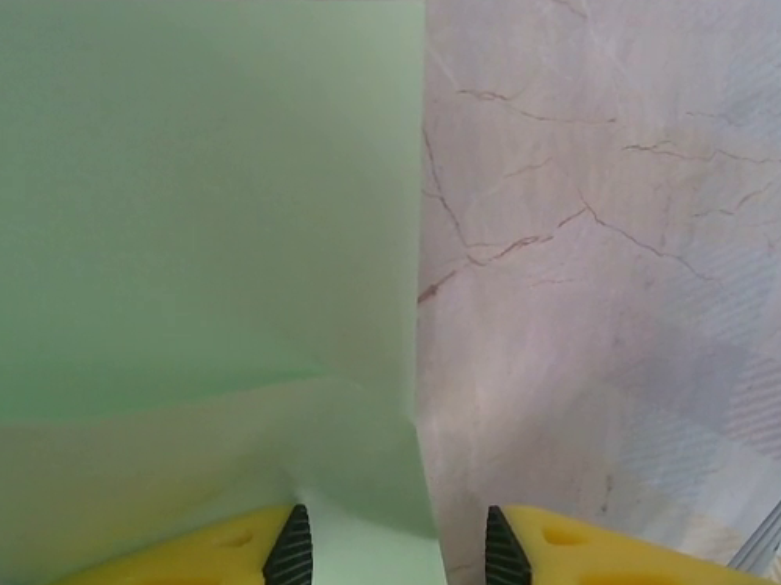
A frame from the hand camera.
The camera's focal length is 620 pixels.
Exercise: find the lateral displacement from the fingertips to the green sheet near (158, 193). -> Left by 24 millimeters.
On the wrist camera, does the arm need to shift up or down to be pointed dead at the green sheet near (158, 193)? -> Up.
